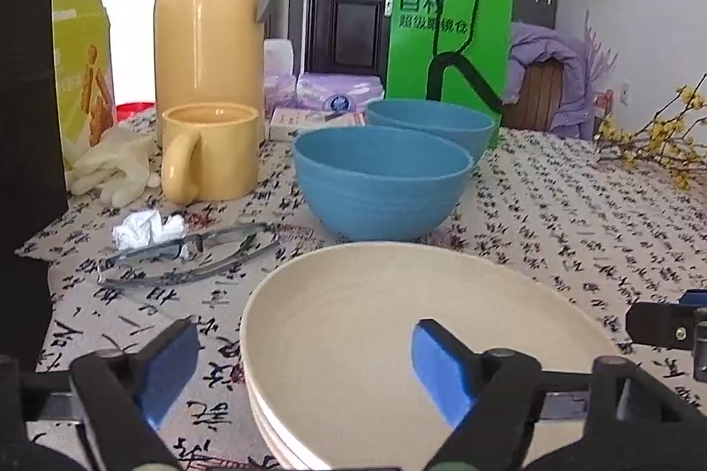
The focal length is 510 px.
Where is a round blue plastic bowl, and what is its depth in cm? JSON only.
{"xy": [371, 181], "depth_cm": 34.9}
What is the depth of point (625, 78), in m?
1.867
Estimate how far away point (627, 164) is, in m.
0.694
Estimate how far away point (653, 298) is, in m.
0.336
